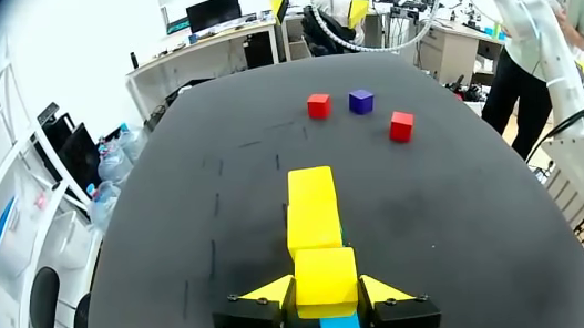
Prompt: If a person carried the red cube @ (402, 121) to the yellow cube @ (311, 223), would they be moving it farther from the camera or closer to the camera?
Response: closer

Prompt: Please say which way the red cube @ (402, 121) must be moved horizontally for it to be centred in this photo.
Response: left

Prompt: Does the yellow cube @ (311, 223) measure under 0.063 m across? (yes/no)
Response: Yes

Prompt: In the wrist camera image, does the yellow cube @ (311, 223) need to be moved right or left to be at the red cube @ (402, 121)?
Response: right

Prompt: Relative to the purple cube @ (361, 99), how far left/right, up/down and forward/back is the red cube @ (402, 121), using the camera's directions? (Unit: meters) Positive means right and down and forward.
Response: +0.050, +0.051, -0.050

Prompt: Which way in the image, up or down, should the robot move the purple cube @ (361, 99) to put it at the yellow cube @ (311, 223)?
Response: down

